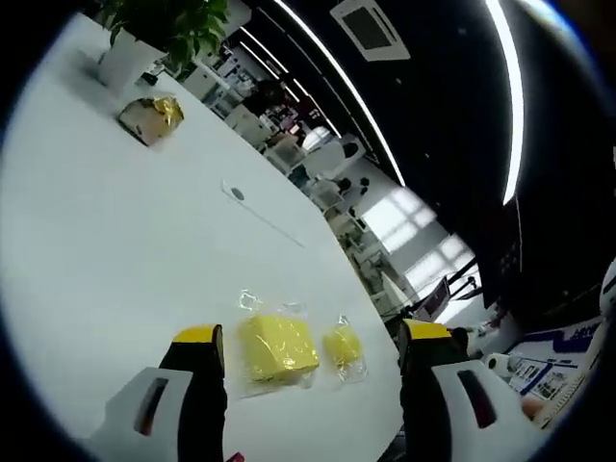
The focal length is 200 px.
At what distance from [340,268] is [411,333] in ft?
2.313

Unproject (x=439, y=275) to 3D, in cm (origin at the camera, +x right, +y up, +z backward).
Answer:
(303.2, -106.1, -409.4)

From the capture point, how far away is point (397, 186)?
225.98 inches

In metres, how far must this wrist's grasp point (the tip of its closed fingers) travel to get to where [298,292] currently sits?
0.288

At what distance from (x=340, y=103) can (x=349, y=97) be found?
2.526ft

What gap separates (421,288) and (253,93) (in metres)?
5.027

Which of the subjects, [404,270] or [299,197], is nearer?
[299,197]

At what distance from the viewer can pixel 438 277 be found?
408.1 cm

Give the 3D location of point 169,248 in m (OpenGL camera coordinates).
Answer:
(-0.171, -0.021, -0.202)

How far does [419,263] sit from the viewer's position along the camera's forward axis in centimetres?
448.1

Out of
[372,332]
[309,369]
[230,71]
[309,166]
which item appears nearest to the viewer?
[309,369]

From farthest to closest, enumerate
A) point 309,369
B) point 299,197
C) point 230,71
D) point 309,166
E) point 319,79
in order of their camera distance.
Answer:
point 319,79
point 230,71
point 309,166
point 299,197
point 309,369

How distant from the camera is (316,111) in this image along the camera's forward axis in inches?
122.91

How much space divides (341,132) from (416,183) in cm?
299.2

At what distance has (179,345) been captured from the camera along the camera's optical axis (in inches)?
2.64

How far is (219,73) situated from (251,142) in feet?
10.058

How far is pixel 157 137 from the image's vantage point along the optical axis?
26.6 cm

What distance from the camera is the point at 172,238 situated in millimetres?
215

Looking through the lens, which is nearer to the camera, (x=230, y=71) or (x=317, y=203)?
(x=317, y=203)

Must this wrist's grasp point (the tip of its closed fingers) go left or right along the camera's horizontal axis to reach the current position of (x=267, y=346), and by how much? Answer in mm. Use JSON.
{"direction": "left", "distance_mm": 44}

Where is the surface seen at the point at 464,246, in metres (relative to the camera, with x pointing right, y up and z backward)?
(3.772, -0.388, -4.009)

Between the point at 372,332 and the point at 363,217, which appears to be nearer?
the point at 372,332

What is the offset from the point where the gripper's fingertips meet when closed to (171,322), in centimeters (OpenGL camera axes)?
(-13.2, -3.7, -2.2)

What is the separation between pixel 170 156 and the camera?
305 mm

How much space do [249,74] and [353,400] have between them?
20.246 feet

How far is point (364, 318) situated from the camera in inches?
24.24

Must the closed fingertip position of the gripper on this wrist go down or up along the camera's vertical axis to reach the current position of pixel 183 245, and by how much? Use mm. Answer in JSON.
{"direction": "up", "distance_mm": 32}
